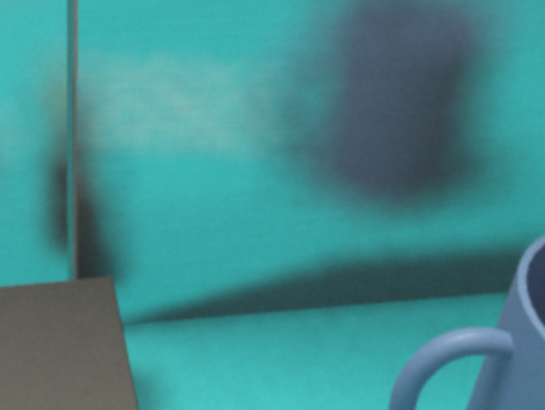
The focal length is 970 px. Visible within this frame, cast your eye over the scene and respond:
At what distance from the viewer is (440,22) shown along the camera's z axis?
1.297ft

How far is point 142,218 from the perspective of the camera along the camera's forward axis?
42.2 centimetres

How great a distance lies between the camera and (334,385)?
17.92 inches

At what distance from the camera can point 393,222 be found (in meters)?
0.462

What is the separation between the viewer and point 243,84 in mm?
390

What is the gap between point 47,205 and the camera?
1.377 ft

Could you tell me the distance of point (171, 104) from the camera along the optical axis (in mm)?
387

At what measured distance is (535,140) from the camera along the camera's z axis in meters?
0.451
